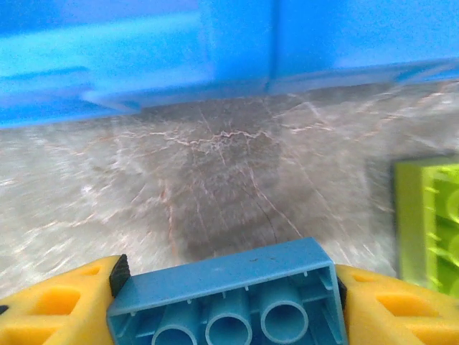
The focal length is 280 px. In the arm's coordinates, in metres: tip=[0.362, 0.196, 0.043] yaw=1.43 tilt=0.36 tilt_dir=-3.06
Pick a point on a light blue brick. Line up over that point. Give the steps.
Light blue brick: pixel (215, 277)
Where the gripper would land: (233, 275)
Offset right in the image ≈ -0.004 m
Offset up in the image ≈ 0.007 m
Image right, in the arm's axes = (cos(yaw), sin(yaw)) = (cos(1.43), sin(1.43)) = (0.140, 0.990)
Image up, in the arm's axes = (-sin(yaw), cos(yaw)) = (-0.990, 0.140)
Move = offset right × image right + offset up × image up = -0.004 × (0.140, 0.990) + 0.007 × (-0.990, 0.140) = (-0.007, -0.003) m
Goal = tip + move = (0.362, 0.196) + (-0.007, -0.003) = (0.355, 0.193) m
Length of the move = √((-0.007)² + (-0.003)²) = 0.008 m
Lined up already (within 0.02 m)? 0.008 < 0.02, so yes
